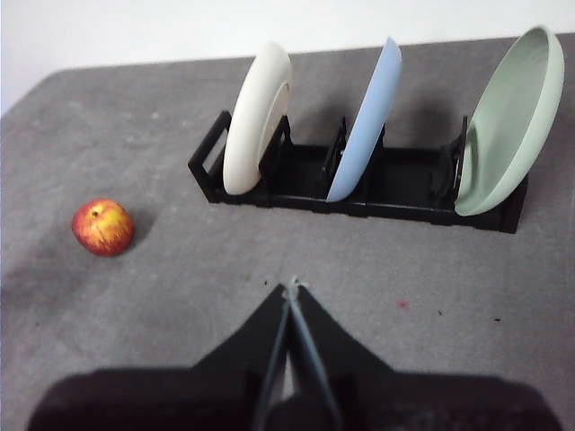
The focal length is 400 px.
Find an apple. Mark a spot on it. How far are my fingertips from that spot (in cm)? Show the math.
Where the fingertips would meet: at (294, 292), depth ~ 13.4 cm
Apple: at (102, 226), depth ~ 52.2 cm
Forward = object depth - fingertip depth = 52.2 - 13.4 = 38.8 cm
Right of the fingertips ~ -24.6 cm
Down from the fingertips ~ -1.0 cm
Total distance = sqrt(forward**2 + right**2 + down**2) = sqrt(38.8**2 + (-24.6)**2 + (-1.0)**2) = 46.0 cm
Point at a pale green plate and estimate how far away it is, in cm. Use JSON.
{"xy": [509, 125], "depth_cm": 44.2}
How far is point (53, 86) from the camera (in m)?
0.948
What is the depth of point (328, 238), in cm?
50.4
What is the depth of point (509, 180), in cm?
36.4
